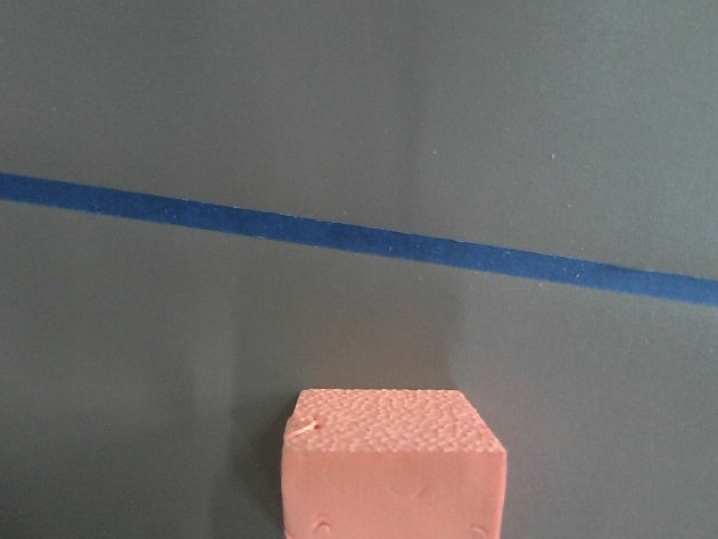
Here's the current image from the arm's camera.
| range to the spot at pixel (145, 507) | 195 mm |
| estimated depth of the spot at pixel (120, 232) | 192 mm |
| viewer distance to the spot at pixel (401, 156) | 192 mm |
